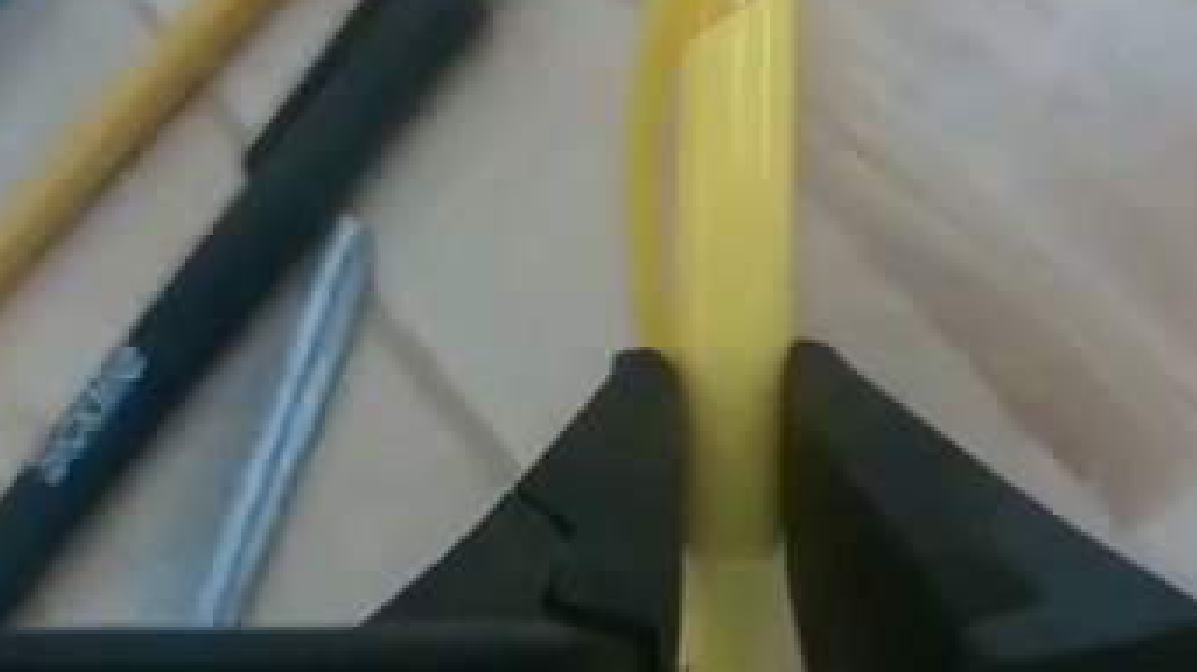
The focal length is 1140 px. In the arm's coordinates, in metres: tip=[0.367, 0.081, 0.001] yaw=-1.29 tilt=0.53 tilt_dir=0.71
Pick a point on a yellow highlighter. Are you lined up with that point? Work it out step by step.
Yellow highlighter: at (719, 162)
Going straight down, the gripper lands at: (734, 386)
Error right in the image ~ 0.001 m
Error up in the image ~ 0.022 m
Image right, in the arm's axes = (cos(yaw), sin(yaw)) = (cos(-1.29), sin(-1.29)) = (0.277, -0.961)
Image up, in the arm's axes = (-sin(yaw), cos(yaw)) = (0.961, 0.277)
Move = error right * image right + error up * image up = 0.001 * (0.277, -0.961) + 0.022 * (0.961, 0.277) = (0.021, 0.005) m
Target = tip + move = (0.367, 0.081) + (0.021, 0.005) = (0.388, 0.086) m
Distance to move = sqrt(0.021**2 + 0.005**2) = 0.022 m
Lined up (within 0.02 m)? 0.022 >= 0.02, so no
